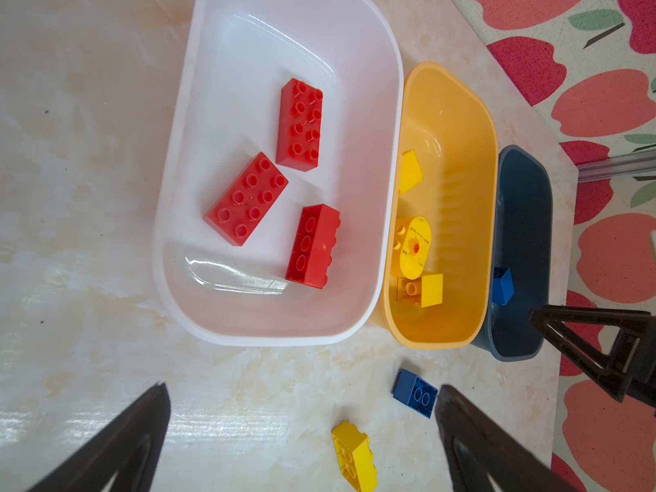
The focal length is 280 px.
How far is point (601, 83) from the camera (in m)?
0.49
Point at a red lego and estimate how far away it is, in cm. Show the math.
Location: (238, 212)
Edge pixels: (220, 234), (276, 168)
Apparent span = √((276 − 220)² + (234 − 168)²) = 87 px
Real span ≈ 6.6 cm
Depth = focal length × real span ÷ apparent span = 280 × 6.6 ÷ 87 = 21.2 cm
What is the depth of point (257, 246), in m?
0.23
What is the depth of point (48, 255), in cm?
16.5
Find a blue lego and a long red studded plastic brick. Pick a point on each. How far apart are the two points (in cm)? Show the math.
Blue lego: at (415, 393), depth ≈ 30.5 cm
Long red studded plastic brick: at (320, 221), depth ≈ 22.7 cm
Difference in the image plane ≈ 20.6 cm
Depth difference = 30.5 − 22.7 = 7.8 cm
Total distance = √(difference in the image plane² + depth difference²) = √(20.6² + 7.8²) = 22.0 cm
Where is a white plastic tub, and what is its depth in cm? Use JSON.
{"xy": [256, 43], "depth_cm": 23.1}
